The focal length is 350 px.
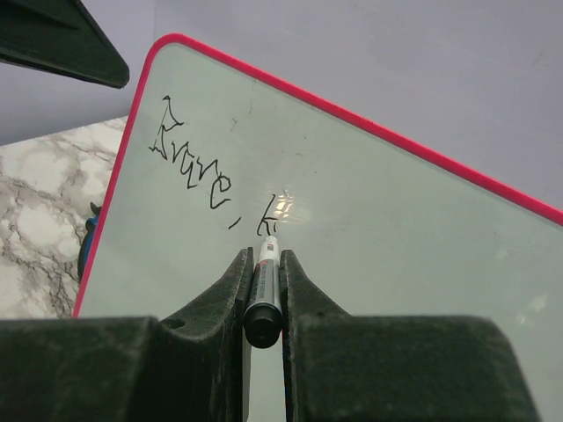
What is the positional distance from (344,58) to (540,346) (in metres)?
0.494

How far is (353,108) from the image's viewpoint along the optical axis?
571 millimetres

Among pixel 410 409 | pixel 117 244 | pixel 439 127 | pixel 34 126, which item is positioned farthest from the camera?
pixel 34 126

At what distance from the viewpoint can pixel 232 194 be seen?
0.730 ft

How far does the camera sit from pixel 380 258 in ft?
0.627

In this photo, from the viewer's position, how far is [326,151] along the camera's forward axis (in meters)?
0.195

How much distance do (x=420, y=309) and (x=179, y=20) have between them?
0.706 metres

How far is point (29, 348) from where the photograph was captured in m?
0.033

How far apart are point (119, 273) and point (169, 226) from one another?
0.224 feet

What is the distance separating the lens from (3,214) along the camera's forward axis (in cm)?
42.4

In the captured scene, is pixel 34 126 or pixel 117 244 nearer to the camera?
pixel 117 244

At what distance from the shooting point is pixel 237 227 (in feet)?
0.736

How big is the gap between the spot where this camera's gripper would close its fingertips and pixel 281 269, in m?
0.029

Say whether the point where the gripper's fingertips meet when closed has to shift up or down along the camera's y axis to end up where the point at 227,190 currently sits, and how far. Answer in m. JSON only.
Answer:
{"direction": "up", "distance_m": 0.035}

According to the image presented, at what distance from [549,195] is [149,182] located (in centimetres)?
52.8

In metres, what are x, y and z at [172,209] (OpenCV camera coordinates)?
(-0.079, -0.003, 0.243)

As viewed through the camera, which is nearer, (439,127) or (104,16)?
(439,127)

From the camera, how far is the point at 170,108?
9.14 inches

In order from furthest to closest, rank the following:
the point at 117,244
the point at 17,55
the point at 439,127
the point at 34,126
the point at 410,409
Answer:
the point at 34,126, the point at 439,127, the point at 117,244, the point at 17,55, the point at 410,409

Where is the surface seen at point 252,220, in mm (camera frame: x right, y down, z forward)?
(-20, 4, 219)

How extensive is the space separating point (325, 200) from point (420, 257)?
6.0 cm

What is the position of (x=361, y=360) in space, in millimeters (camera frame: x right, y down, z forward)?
(7, 14, 32)

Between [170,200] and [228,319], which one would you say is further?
[170,200]

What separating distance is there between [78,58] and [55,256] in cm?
28.8

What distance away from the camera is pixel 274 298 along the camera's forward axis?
0.325ft

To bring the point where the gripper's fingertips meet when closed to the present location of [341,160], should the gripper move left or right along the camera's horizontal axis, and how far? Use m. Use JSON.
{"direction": "right", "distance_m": 0.038}

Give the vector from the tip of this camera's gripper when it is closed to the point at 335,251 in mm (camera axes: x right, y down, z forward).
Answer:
(36, 2, 52)
